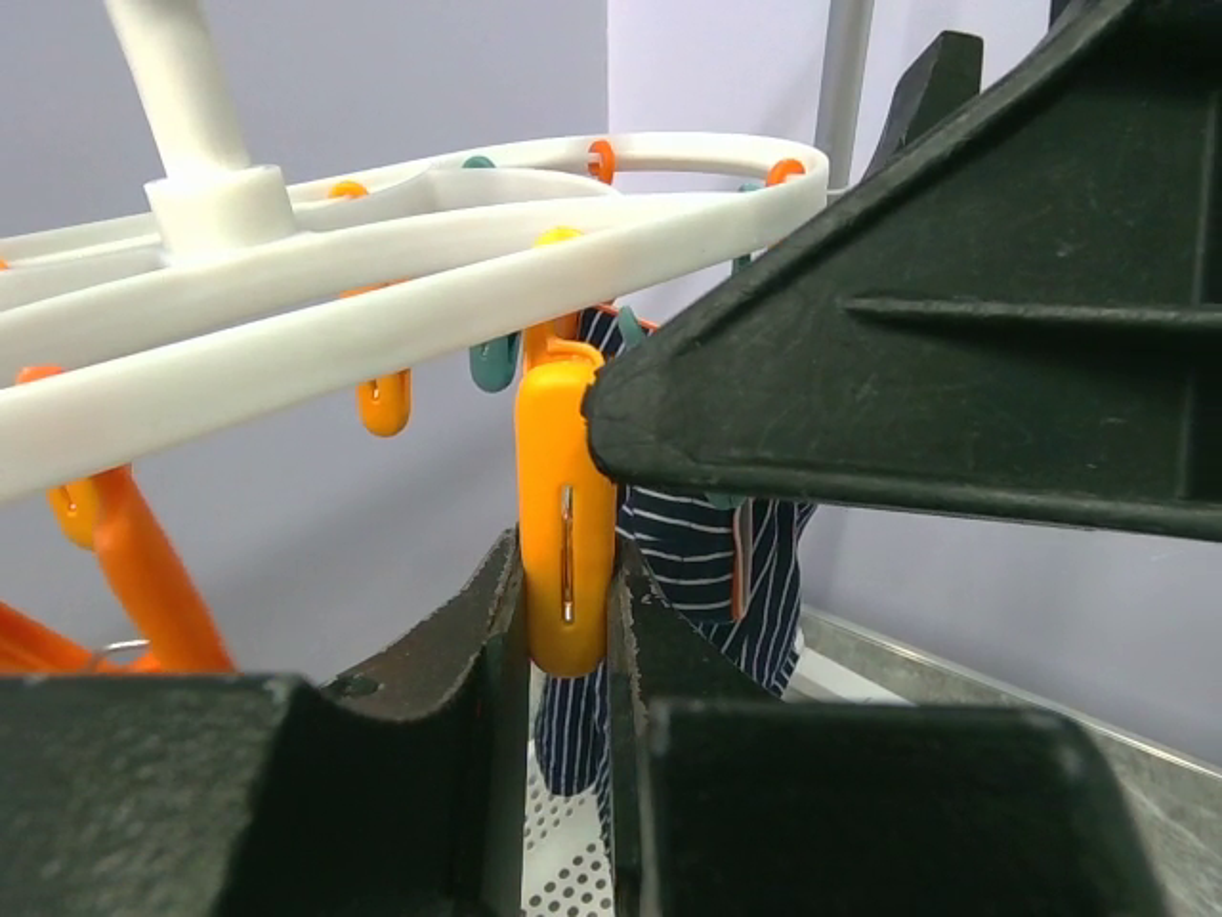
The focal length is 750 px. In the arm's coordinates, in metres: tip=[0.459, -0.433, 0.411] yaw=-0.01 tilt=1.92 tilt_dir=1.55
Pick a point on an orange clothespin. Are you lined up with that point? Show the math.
Orange clothespin: pixel (566, 488)
Spot straight below the gripper: (578, 552)
Offset right in the image ≈ 0.000 m
Offset up in the image ≈ -0.023 m, ignoring height (the point only appears above the landing spot because of the viewpoint)
Image right, in the arm's axes = (cos(yaw), sin(yaw)) = (cos(-0.01), sin(-0.01)) = (1.000, -0.010)
Image up, in the arm's axes = (-sin(yaw), cos(yaw)) = (0.010, 1.000)
Move = offset right × image right + offset up × image up = 0.000 × (1.000, -0.010) + (-0.023) × (0.010, 1.000) = (0.000, -0.023) m
Goal = tip + move = (0.459, -0.433) + (0.000, -0.023) = (0.459, -0.456) m
Length of the move = √(0.000² + (-0.023)²) = 0.023 m
Lined up (within 0.02 m)? 0.023 ≥ 0.02, so no
